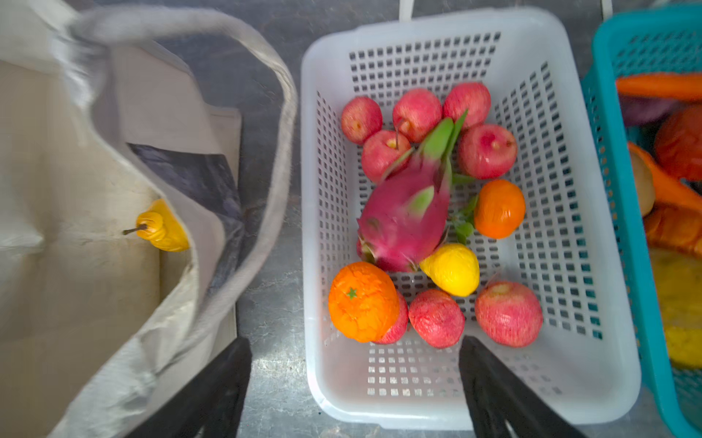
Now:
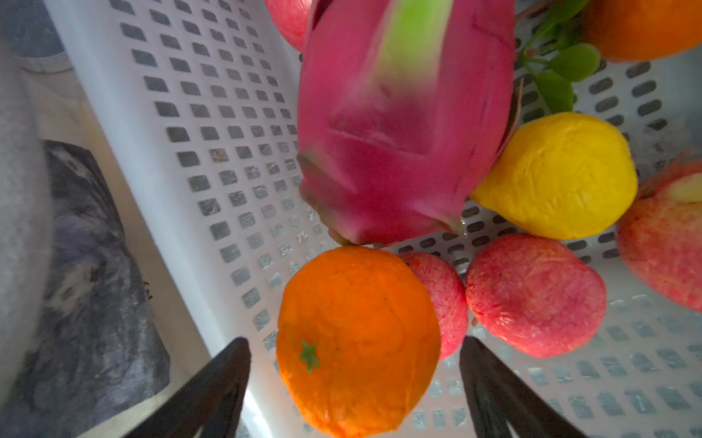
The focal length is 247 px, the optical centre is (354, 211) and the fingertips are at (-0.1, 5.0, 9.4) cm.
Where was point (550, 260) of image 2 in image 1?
[445, 299]
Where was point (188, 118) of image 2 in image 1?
[323, 197]
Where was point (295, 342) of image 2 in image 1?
[345, 289]
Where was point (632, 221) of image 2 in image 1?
[479, 296]
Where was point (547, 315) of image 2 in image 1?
[440, 320]
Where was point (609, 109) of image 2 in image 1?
[481, 251]
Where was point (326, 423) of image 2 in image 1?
[353, 319]
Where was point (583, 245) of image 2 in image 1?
[462, 302]
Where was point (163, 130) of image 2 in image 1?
[318, 198]
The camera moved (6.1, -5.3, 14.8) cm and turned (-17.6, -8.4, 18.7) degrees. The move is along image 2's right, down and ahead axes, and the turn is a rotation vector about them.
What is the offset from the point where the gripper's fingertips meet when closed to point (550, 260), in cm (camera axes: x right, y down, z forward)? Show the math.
Match in image 1: (445, 299)
Lens distortion: small, but non-square pixels can throw off triangulation
Depth ~ 10.7 cm
Right of the camera = (x - centre x) * depth / focal length = (550 - 354) * 10.7 / 247 = 8.5 cm
Down from the camera = (y - centre y) * depth / focal length = (260 - 211) * 10.7 / 247 = 2.1 cm
From the fingertips = (right, down, depth) - fingertips = (8.5, 2.1, 10.7) - (-0.1, 5.0, 9.4) = (8.6, -2.9, 1.3) cm
If I closed now, would that point be between the fingertips? no
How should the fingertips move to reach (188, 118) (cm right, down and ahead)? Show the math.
Match in image 1: (323, 197)
Lens distortion: small
With the camera's turn undone = (323, 197) rotated by (17.6, 8.4, -18.7) degrees = (342, 124)
Shift in x = 342 - 188 = 154 px
Pixels from centre = 342 - 354 = -12 px
Depth = (focal length * move right - pixels from centre * move ahead) / shift = (247 * 6.1 - (-12) * 14.8) / 154 = (1506.7 - (-177.6)) / 154 = 1684.3 / 154 = 10.9 cm
Right of the camera ~ -7.3 cm
Down from the camera ~ -3.9 cm
From the fingertips = (right, down, depth) - fingertips = (-7.3, -3.9, 10.9) - (-0.1, 5.0, 9.4) = (-7.2, -8.9, 1.5) cm
If I closed now, would that point be between the fingertips? no
